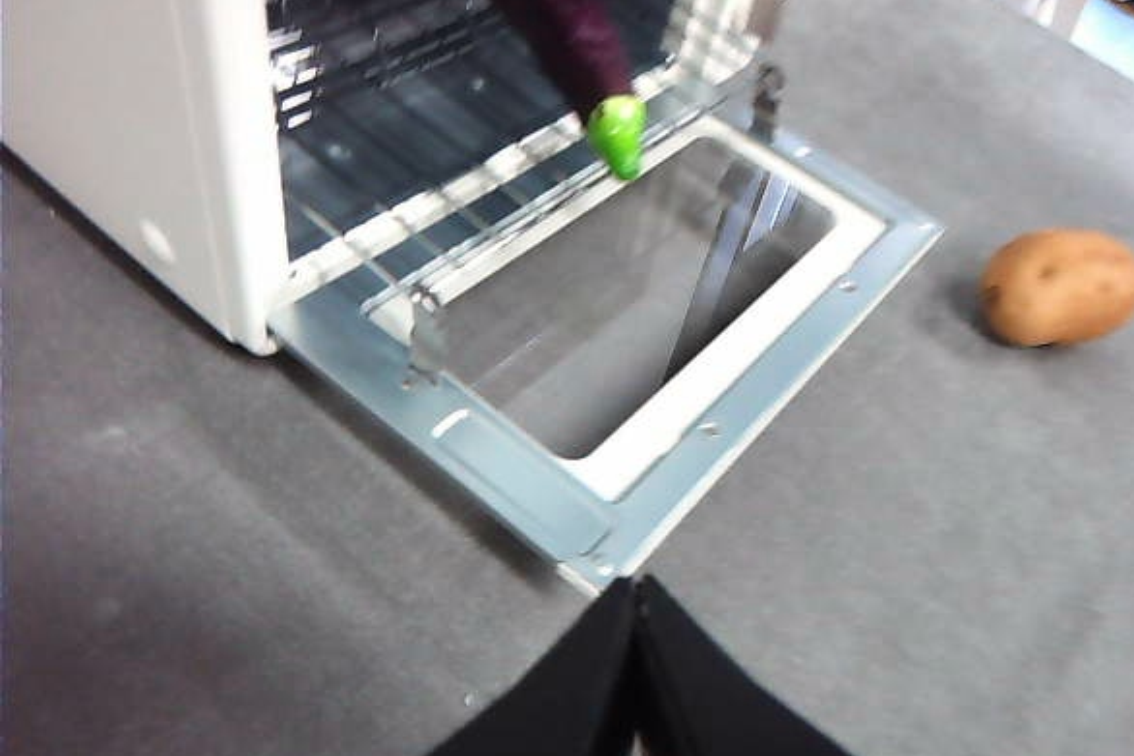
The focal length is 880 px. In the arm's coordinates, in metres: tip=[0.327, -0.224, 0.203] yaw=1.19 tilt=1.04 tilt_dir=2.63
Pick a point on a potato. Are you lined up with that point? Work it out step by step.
Potato: pixel (1059, 283)
Going straight down, the gripper lands: below the image
Error right in the image: about 0.255 m
Error up in the image: about 0.284 m
Image right, in the arm's axes = (cos(yaw), sin(yaw)) = (cos(1.19), sin(1.19)) = (0.372, 0.928)
Image up, in the arm's axes = (-sin(yaw), cos(yaw)) = (-0.928, 0.372)
Move = error right * image right + error up * image up = 0.255 * (0.372, 0.928) + 0.284 * (-0.928, 0.372) = (-0.169, 0.342) m
Target = tip + move = (0.327, -0.224) + (-0.169, 0.342) = (0.158, 0.118) m
Length of the move = sqrt((-0.169)^2 + 0.342^2) = 0.381 m
Lined up (within 0.02 m)? 0.381 >= 0.02, so no
